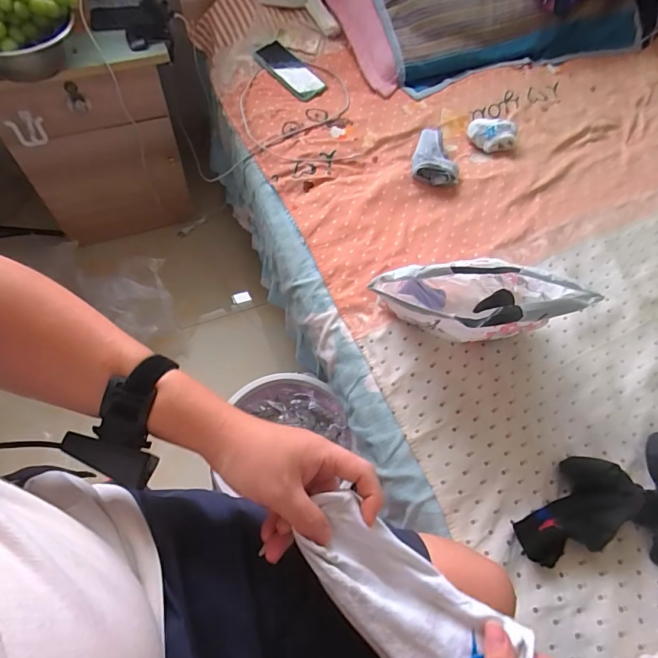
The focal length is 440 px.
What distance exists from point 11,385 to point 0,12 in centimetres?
76.0

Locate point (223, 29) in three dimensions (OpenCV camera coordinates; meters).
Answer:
(-0.246, -0.697, 1.022)

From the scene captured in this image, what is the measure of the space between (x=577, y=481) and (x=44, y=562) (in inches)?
23.15

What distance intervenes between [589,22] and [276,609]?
4.451ft

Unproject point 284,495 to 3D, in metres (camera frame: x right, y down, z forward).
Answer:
(-0.033, 0.123, 0.325)

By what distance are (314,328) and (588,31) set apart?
1.018 m

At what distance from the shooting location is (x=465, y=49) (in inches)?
39.46

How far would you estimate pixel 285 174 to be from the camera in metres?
0.836

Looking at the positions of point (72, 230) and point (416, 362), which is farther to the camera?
point (72, 230)

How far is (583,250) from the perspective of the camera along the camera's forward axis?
2.520 ft

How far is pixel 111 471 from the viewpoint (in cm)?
34.2

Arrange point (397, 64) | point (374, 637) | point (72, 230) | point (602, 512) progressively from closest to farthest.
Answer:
point (374, 637)
point (602, 512)
point (397, 64)
point (72, 230)

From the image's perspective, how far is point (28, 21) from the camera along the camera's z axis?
746mm

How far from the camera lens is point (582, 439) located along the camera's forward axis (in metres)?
0.611

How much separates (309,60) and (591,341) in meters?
0.828

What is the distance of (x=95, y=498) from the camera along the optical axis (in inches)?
14.96

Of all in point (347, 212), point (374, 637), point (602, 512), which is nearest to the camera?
point (374, 637)

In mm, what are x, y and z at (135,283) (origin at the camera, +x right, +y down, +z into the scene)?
(-446, -106, 1012)

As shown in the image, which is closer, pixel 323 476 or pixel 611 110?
pixel 323 476

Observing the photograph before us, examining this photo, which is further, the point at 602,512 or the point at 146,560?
the point at 602,512

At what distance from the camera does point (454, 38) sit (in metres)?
0.991

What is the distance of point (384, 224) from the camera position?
30.69 inches
